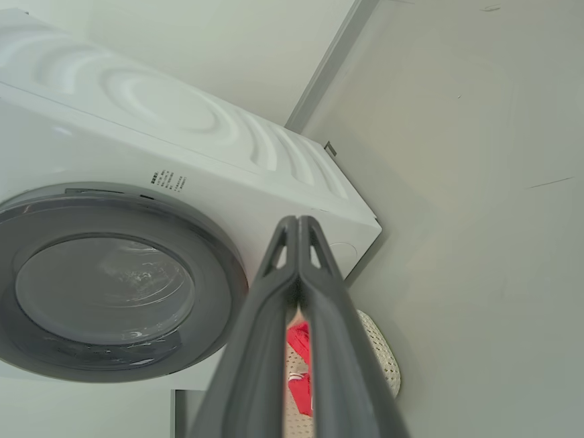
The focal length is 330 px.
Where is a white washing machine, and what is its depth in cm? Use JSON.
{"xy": [79, 190], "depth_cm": 46.2}
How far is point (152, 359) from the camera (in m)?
0.695
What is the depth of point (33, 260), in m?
0.522
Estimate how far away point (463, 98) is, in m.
0.622
